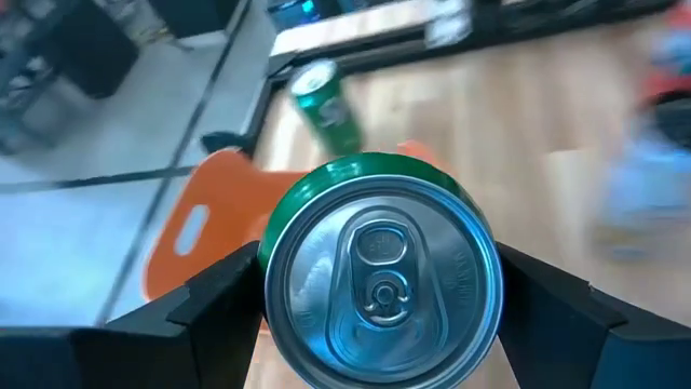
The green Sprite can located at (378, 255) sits 1.2 inches from the gripper's fingertips.
